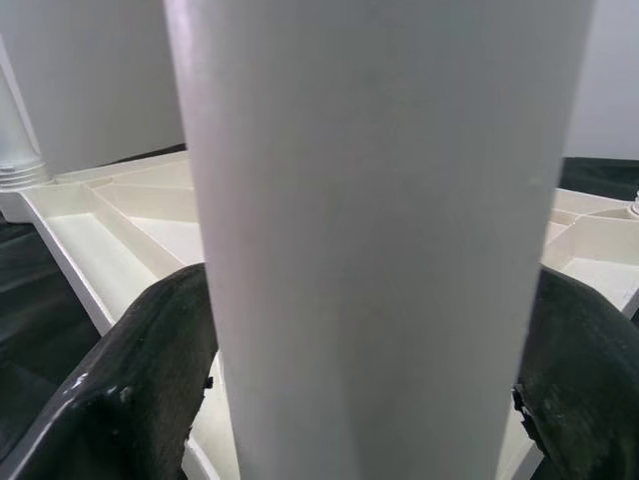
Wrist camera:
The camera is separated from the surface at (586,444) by 6.1 cm.
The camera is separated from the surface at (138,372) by 5.8 cm.
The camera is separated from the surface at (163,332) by 6.4 cm.
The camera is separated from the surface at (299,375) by 5.8 cm.
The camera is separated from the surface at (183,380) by 6.9 cm.
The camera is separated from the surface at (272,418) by 6.3 cm.
